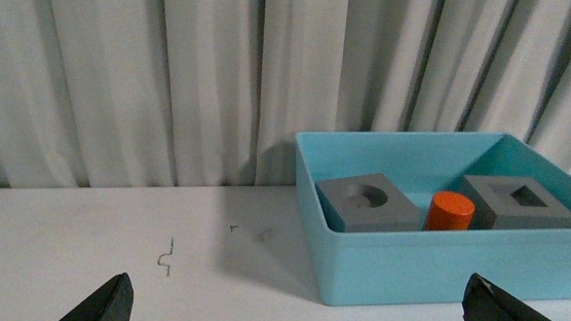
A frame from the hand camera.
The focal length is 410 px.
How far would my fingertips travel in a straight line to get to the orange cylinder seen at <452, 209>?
39.1 centimetres
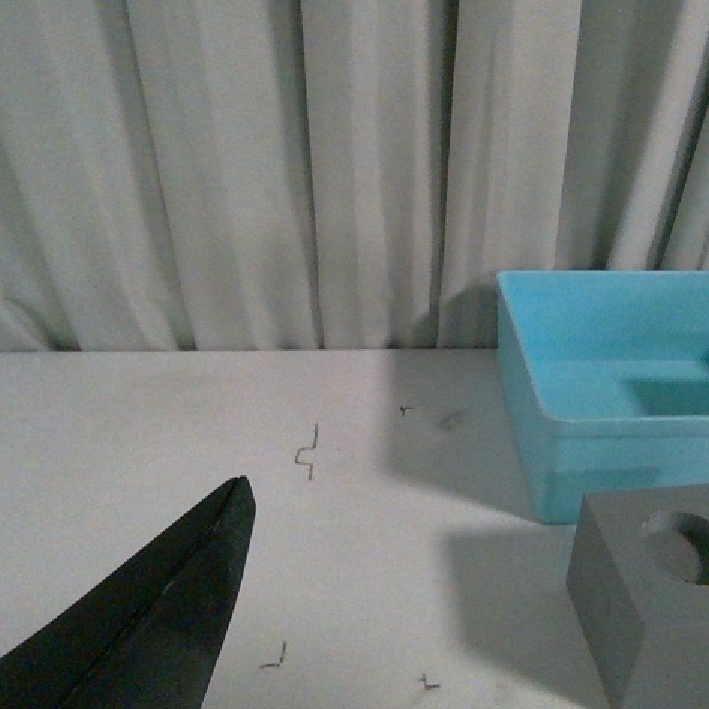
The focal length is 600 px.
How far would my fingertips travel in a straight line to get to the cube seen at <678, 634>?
23.0 centimetres
